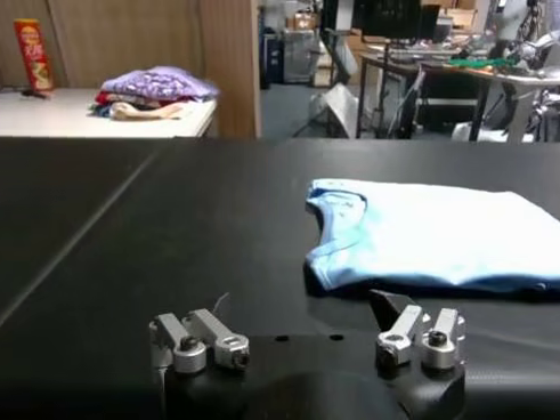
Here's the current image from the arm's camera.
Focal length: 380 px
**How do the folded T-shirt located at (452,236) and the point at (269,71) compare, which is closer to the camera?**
folded T-shirt located at (452,236)

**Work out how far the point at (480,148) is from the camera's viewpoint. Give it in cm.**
71.9

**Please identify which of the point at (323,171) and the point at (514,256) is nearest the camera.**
point at (514,256)

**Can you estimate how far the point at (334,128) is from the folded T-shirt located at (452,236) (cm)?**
325.1

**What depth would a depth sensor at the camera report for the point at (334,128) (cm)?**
351.6

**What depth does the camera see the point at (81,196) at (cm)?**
50.8

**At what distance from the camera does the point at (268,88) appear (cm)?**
574.6

